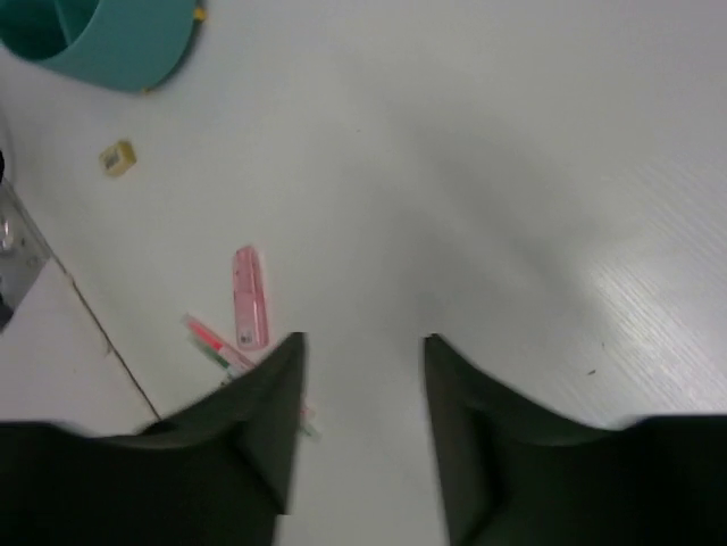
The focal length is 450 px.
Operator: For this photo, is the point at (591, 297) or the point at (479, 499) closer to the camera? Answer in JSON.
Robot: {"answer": "point at (479, 499)"}
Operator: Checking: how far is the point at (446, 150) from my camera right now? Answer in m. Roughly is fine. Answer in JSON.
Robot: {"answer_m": 0.31}
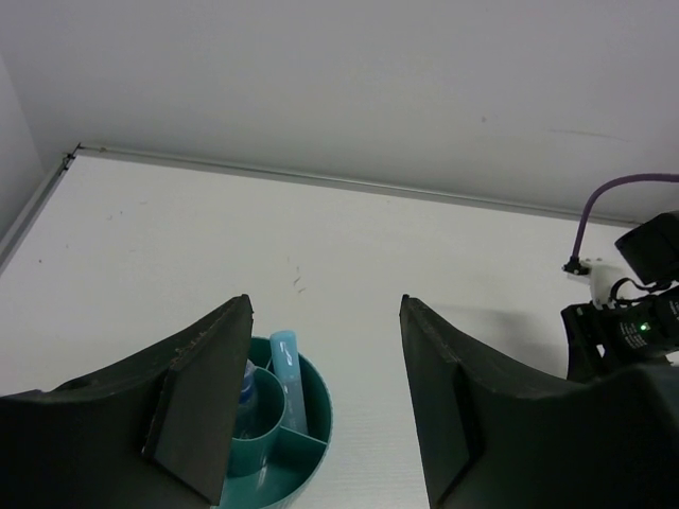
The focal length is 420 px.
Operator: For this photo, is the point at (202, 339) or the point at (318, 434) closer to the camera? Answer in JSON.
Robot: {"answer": "point at (202, 339)"}
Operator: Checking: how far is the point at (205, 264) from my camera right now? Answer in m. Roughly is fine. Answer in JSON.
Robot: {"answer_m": 0.55}
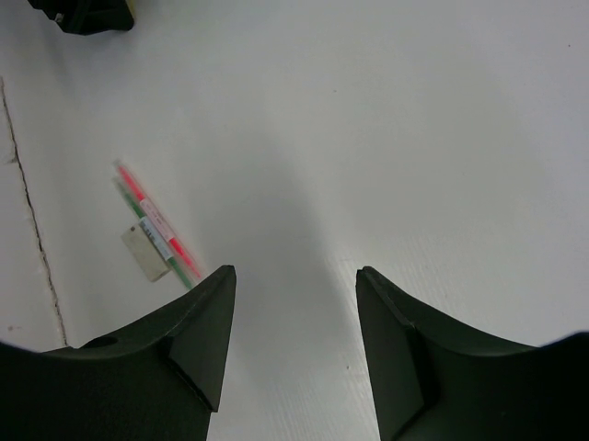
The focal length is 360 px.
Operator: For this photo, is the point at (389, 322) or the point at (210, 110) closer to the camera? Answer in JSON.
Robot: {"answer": "point at (389, 322)"}
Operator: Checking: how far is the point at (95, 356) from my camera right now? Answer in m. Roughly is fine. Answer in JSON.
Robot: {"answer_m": 0.06}
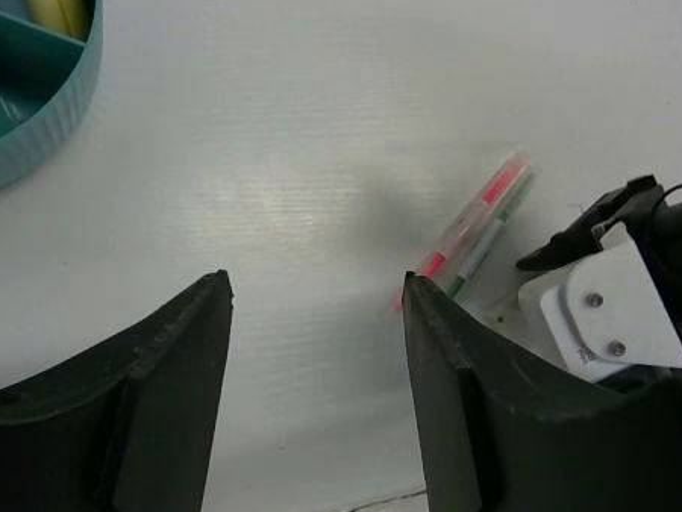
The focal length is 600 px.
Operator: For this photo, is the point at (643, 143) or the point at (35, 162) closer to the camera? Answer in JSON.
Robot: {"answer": "point at (35, 162)"}
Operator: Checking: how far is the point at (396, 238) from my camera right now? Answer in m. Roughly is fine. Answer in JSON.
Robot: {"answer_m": 0.36}
